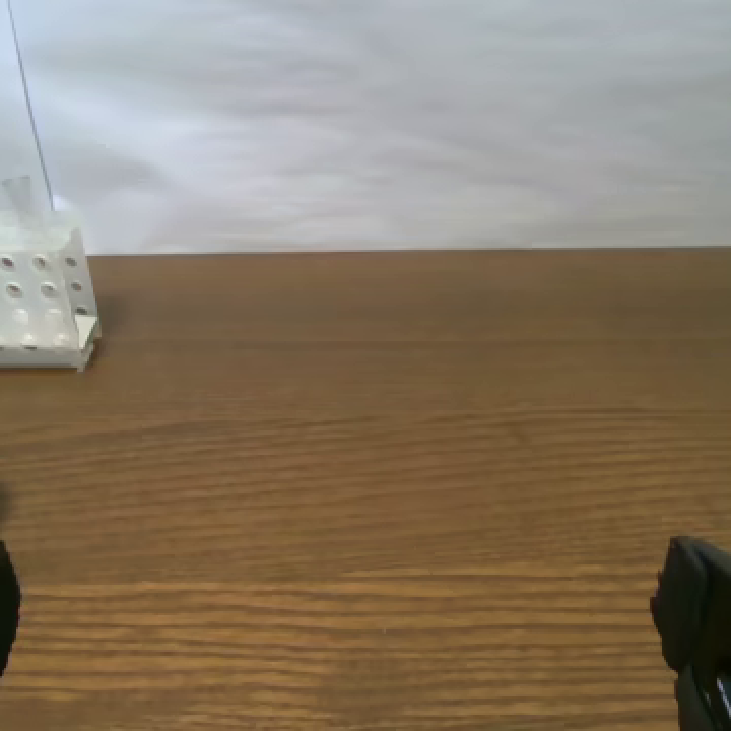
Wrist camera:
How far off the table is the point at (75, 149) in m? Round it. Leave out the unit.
0.10
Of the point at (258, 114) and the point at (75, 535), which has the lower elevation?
point at (75, 535)
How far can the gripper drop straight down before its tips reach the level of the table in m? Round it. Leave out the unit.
0.17
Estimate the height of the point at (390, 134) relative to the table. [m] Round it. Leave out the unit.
0.11
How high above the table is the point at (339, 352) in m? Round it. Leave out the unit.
0.00
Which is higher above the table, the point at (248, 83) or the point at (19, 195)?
point at (248, 83)
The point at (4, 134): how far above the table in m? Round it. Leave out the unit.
0.11
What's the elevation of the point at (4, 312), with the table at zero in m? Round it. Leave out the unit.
0.04
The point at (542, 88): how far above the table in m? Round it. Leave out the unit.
0.15
